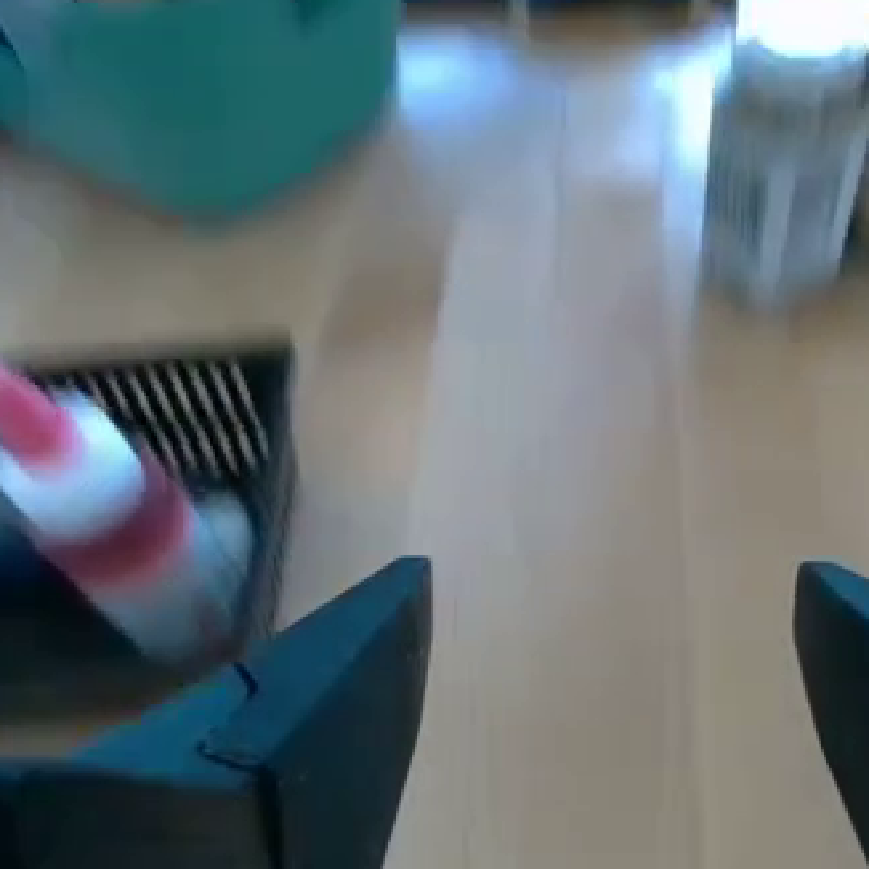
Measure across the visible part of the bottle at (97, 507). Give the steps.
True span ≈ 3.3 cm
Edges: (58, 566), (137, 449)
Apparent span = √((137 − 58)² + (566 − 449)²) = 141 px
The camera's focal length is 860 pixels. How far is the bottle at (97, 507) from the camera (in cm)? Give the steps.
Depth = focal length × true span ÷ apparent span = 860 × 3.3 ÷ 141 = 20.1 cm
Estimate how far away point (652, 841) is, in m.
0.224
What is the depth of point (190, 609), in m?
0.232
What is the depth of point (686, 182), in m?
0.402
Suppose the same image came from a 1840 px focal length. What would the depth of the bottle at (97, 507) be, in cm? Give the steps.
Depth = focal length × true span ÷ apparent span = 1840 × 3.3 ÷ 141 = 43.1 cm
